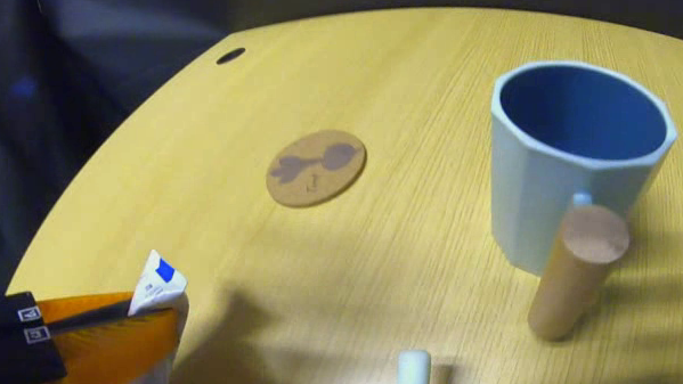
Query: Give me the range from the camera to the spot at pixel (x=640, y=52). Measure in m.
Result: 0.298 metres
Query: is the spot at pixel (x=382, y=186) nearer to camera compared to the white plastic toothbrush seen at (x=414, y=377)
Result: No
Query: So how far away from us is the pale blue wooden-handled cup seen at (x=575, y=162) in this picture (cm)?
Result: 10.5 centimetres
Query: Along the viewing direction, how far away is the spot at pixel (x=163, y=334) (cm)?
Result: 16.2 centimetres
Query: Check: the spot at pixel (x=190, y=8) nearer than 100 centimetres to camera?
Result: Yes
